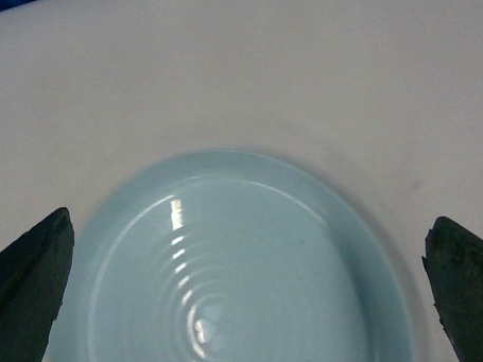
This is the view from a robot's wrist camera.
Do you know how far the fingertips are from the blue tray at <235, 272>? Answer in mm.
143
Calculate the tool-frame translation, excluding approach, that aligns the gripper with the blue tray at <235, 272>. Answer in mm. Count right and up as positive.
3, -114
